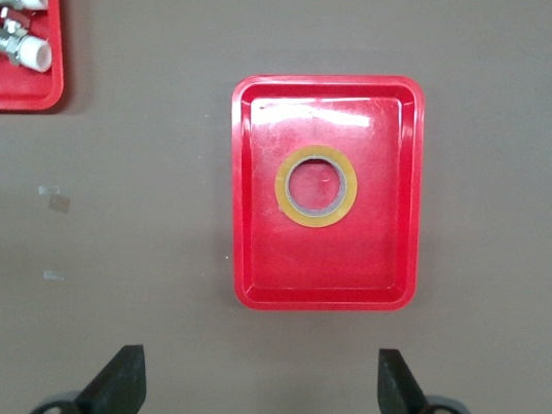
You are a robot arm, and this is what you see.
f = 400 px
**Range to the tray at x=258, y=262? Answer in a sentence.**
From where the picture was taken, the tray at x=258, y=262 is about 59.6cm away.

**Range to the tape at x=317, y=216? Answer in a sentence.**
From where the picture was taken, the tape at x=317, y=216 is about 57.3cm away.

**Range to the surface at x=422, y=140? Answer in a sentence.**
From where the picture was taken, the surface at x=422, y=140 is about 53.5cm away.

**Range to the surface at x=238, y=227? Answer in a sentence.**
From where the picture was taken, the surface at x=238, y=227 is about 56.4cm away.

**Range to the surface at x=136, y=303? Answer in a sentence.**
From where the picture was taken, the surface at x=136, y=303 is about 61.1cm away.

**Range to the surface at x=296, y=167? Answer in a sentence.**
From where the picture was taken, the surface at x=296, y=167 is about 57.7cm away.

